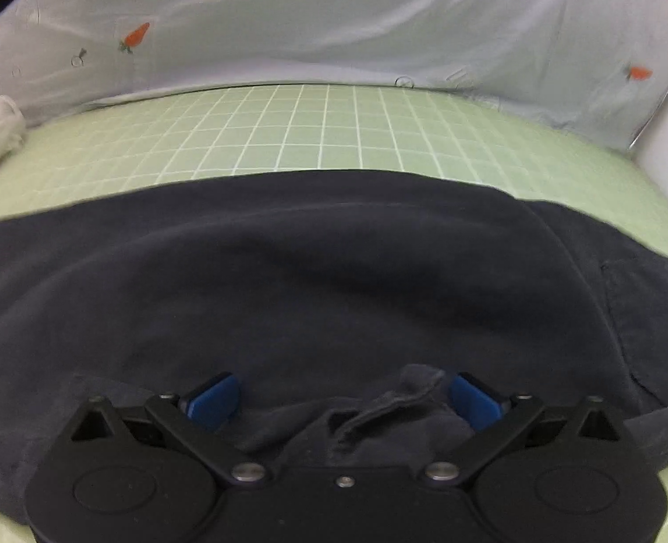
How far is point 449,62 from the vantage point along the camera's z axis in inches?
16.38

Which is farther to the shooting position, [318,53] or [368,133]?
[318,53]

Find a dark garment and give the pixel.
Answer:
(324,271)

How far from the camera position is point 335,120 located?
1.198 feet

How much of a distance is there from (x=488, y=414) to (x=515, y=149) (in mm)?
403

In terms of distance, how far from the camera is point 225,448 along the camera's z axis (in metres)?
0.060

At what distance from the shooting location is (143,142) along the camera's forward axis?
32.9 centimetres

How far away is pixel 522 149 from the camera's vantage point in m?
0.374

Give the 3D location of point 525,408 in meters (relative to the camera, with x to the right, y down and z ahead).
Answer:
(0.051, 0.036, 0.071)

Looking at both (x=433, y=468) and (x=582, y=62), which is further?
(x=582, y=62)

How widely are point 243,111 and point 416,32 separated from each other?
28.4 cm

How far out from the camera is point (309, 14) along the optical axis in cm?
38.1

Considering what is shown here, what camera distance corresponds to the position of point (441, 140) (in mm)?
356

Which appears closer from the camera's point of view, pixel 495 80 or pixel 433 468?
pixel 433 468

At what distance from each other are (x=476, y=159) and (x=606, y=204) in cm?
20.6

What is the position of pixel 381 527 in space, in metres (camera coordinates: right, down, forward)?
(0.007, 0.039, 0.039)

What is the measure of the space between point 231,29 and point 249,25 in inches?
1.17

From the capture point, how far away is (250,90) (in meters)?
0.439
